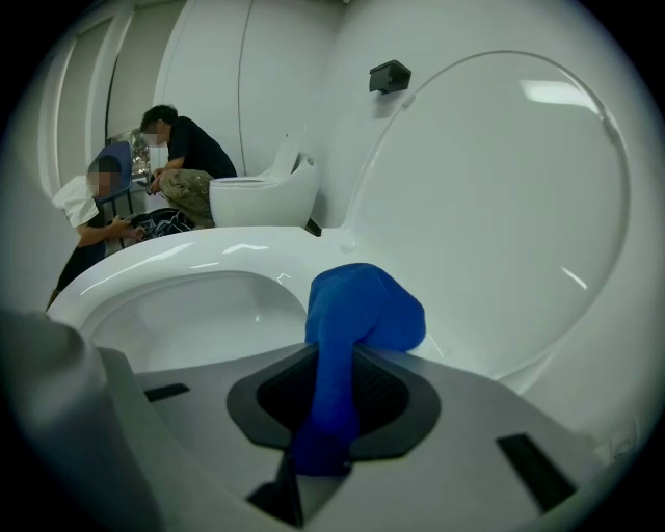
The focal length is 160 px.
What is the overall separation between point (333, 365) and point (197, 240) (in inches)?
10.77

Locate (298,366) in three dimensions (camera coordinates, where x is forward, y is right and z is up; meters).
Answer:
(0.077, -0.021, -0.055)

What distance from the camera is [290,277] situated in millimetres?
226

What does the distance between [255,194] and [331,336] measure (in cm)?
84.1

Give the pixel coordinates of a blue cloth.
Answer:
[355, 311]

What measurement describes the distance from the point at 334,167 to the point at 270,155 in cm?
71.8

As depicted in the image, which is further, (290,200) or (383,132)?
(290,200)

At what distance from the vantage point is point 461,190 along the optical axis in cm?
14.6

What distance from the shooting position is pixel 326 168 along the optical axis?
1056mm

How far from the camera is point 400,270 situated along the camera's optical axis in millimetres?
227

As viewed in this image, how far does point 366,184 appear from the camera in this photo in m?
0.264

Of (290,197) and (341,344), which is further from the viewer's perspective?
(290,197)

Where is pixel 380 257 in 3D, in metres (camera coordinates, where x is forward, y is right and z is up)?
(0.251, 0.073, 0.016)

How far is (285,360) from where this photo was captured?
0.250ft

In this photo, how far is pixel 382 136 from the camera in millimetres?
226

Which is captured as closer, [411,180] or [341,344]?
[341,344]

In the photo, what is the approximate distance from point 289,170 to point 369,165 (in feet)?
2.242

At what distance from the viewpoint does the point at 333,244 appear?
0.269 metres
